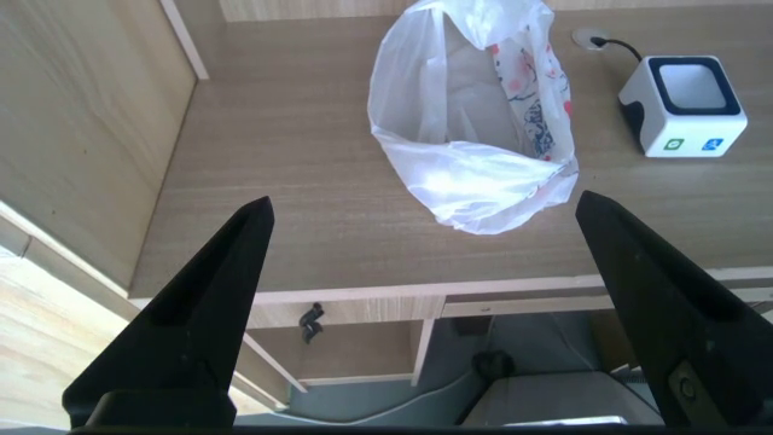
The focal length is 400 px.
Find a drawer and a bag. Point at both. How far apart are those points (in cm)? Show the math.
Drawer: pixel (417, 307), depth ≈ 48.6 cm
Bag: pixel (471, 106), depth ≈ 51.8 cm
Offset across the image ≈ 26.2 cm
Depth offset = 51.8 - 48.6 = 3.2 cm
Straight-line distance = √(offset across the image² + depth offset²) = √(26.2² + 3.2²) = 26.4 cm
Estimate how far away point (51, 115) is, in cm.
30.6
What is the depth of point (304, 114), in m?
0.520
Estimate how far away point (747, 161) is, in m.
0.479
